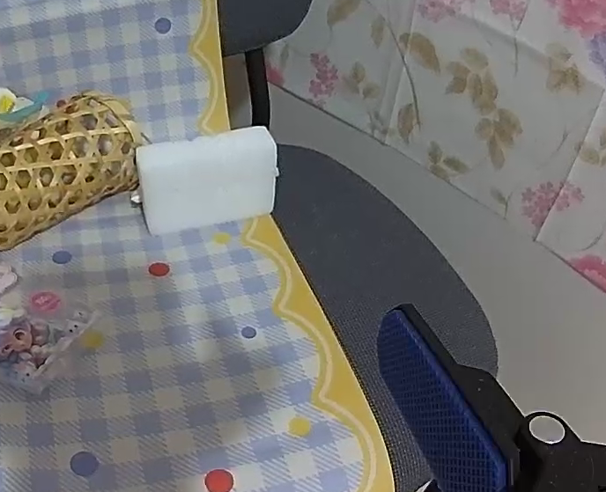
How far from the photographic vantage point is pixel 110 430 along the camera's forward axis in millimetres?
282

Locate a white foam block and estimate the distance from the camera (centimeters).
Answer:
[208, 179], 39.1 centimeters

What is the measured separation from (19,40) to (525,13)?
458 mm

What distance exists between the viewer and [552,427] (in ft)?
0.263

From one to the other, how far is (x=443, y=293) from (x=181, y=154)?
218 millimetres

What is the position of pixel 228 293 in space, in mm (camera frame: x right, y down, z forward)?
(-51, 33, 377)

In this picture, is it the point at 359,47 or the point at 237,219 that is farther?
the point at 359,47

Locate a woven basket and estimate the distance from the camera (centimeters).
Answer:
(49, 168), 34.8 centimeters

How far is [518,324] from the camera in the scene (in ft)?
2.034

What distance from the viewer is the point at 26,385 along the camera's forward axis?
0.280 metres

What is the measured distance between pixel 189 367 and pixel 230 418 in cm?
4.3

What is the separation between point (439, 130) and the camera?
58.0 cm

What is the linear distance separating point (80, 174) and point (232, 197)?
115 mm

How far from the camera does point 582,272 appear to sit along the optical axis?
53.3cm

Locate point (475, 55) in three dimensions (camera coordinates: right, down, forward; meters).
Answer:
(0.181, -0.180, 0.505)

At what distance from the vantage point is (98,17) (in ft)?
1.323

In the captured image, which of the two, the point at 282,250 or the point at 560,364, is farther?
the point at 560,364

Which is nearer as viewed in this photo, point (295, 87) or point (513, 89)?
point (513, 89)

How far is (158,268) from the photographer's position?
38.3 cm
